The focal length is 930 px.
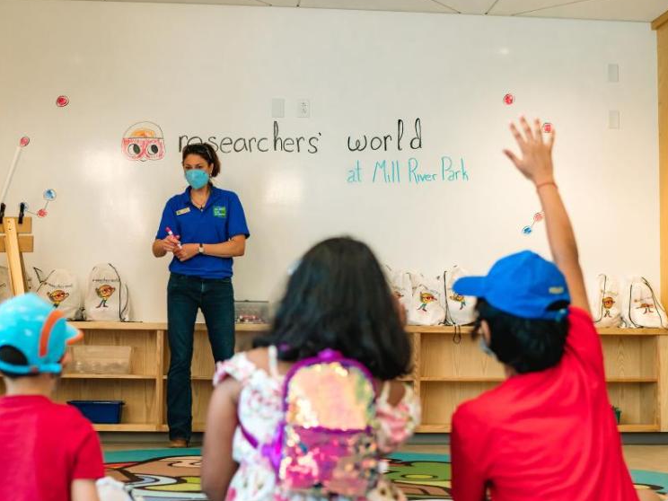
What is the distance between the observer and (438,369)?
219 inches

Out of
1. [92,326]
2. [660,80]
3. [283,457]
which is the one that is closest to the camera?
[283,457]

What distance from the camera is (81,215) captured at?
5.45 metres

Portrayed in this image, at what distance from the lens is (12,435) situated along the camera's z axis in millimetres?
1602

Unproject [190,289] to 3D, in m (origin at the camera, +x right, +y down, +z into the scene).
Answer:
(-0.77, 0.21, 4.96)

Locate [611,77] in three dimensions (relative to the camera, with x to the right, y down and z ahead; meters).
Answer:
(1.75, -1.08, 5.92)

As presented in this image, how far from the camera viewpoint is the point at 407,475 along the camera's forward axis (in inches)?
154

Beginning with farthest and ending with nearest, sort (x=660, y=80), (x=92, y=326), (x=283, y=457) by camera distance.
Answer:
1. (x=660, y=80)
2. (x=92, y=326)
3. (x=283, y=457)

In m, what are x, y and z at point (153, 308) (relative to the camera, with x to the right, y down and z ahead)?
(-1.07, 0.34, 5.43)

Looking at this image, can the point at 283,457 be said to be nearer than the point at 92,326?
Yes

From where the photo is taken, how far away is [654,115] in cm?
593

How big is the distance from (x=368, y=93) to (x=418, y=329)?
1.50m

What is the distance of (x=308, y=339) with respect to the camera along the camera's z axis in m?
1.60

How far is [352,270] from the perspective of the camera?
63.5 inches

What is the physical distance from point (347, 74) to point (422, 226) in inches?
41.2

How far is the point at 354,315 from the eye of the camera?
161cm

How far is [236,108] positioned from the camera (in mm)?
5616

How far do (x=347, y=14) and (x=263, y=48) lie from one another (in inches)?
22.1

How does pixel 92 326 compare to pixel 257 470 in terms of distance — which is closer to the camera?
pixel 257 470

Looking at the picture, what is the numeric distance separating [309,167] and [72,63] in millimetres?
1547

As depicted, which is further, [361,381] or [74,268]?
[74,268]

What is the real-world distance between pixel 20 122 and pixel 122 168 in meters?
0.65

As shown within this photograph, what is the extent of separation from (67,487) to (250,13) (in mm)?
4476
